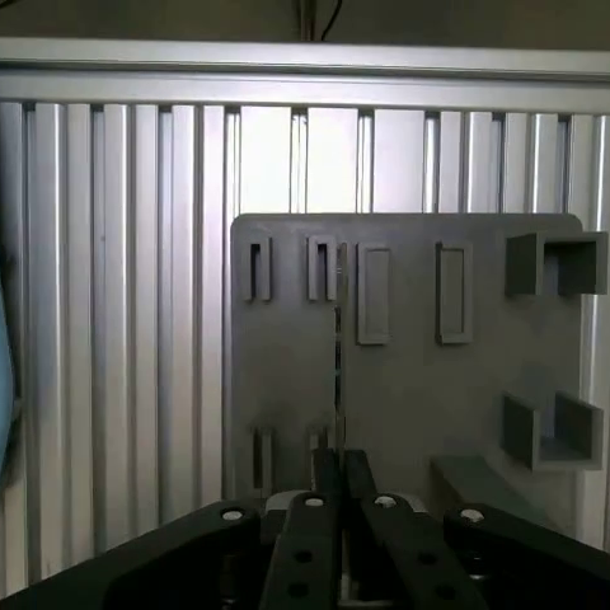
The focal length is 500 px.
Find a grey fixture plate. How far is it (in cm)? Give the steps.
Position in the image: (441, 342)
Endpoints: (233, 363), (577, 372)
Span in pixels = sqrt((577 - 233)^2 + (372 - 363)^2) = 344 px
Physical span ≈ 20.6 cm
Distance = focal length * physical span / span in pixels = 500 * 20.6 / 344 = 29.9 cm
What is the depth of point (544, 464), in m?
0.263
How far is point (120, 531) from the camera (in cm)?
30.2
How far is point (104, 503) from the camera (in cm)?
30.2
